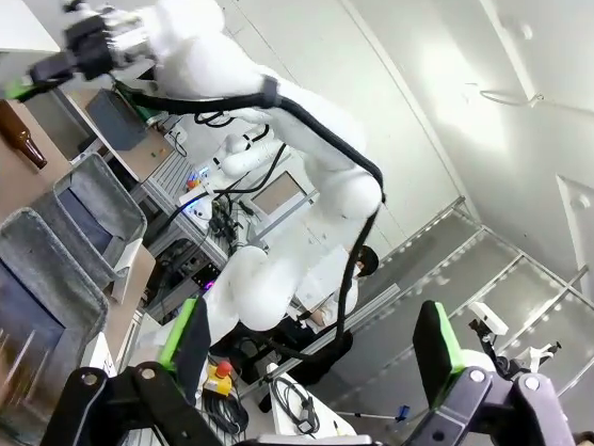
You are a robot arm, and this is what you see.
Camera-wise, pixel 214,414 or pixel 367,17, which is closer?
Answer:
pixel 214,414
Please report the distance between the lens and pixel 574,234. Measure in feet.
Answer:
8.3ft
Which of these is closer to the viewer: pixel 118,106 or pixel 325,63?
Answer:
pixel 118,106
Determine whether pixel 169,436 is located at a distance greater than 0.17ft from the camera. Yes or no?
Answer:
yes
distance from pixel 214,414 to pixel 465,24? Measure in feet.
Answer:
8.3ft
What's the depth of pixel 465,24 in this frame? Measure in feet.
Answer:
7.0ft
distance pixel 118,106 and pixel 325,63
Measure in feet.
Answer:
6.0ft
